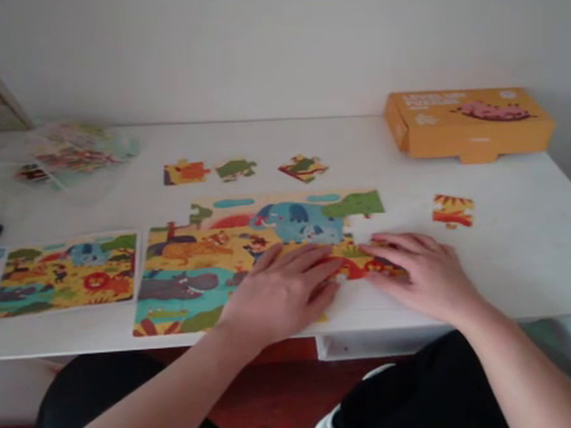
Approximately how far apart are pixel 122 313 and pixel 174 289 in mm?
62

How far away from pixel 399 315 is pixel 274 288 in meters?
0.15

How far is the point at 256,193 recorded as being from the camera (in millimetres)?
578

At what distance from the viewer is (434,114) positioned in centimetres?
59.7

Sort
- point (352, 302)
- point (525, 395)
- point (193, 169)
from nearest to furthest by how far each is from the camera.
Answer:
point (525, 395) → point (352, 302) → point (193, 169)

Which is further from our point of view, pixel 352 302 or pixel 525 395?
pixel 352 302

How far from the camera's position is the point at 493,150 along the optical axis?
1.987 ft

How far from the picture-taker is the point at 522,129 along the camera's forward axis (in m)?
0.60

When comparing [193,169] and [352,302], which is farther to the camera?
[193,169]

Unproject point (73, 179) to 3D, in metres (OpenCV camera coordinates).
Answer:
(-0.304, -0.068, 0.590)

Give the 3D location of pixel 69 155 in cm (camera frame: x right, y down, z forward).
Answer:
(-31.4, -11.5, 59.3)

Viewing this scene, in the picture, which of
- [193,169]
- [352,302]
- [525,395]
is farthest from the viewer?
[193,169]

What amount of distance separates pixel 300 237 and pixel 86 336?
273 millimetres

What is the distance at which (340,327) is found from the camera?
1.483 ft

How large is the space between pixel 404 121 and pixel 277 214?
0.878ft

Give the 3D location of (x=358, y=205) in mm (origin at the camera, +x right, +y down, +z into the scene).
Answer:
(103, -16, 560)

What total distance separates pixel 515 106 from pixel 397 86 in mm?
192

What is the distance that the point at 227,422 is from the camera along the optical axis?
1.04 meters

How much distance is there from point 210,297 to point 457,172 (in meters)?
0.42

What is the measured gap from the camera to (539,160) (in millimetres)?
607

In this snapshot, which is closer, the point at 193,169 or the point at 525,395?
the point at 525,395

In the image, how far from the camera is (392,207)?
1.833ft

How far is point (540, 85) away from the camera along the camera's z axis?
764 mm
